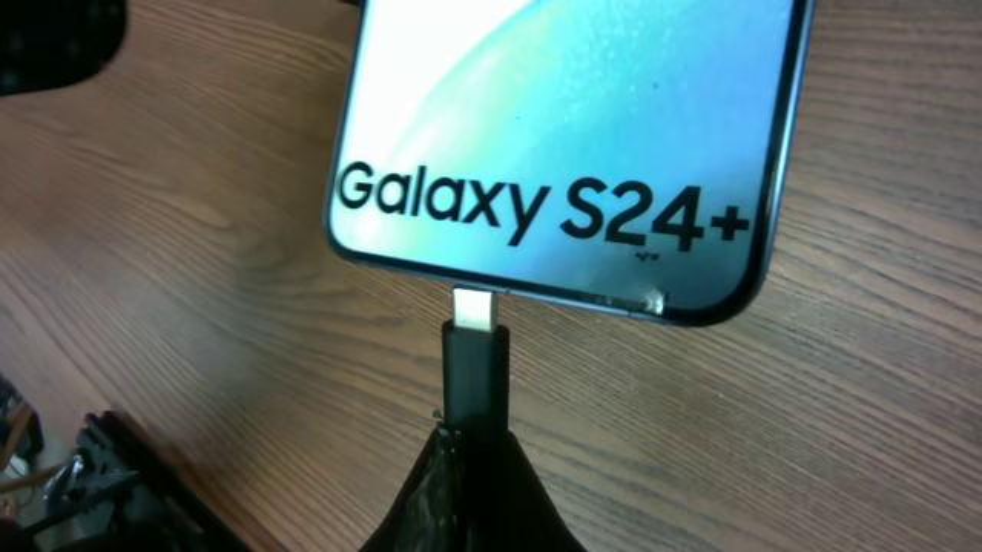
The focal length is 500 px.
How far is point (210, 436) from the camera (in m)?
0.388
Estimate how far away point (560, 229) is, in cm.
7.5
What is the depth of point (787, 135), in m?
0.064
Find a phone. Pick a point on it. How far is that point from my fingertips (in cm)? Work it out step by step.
Where the fingertips would meet: at (485, 456), depth ~ 9.5 cm
Phone: at (563, 129), depth ~ 7.6 cm
Ahead = object depth - fingertip depth = 7.6 - 9.5 = -1.9 cm
Right of the fingertips ~ 1.2 cm
Down from the fingertips ~ -5.7 cm
Total distance = sqrt(ahead**2 + right**2 + down**2) = sqrt((-1.9)**2 + 1.2**2 + (-5.7)**2) = 6.1 cm
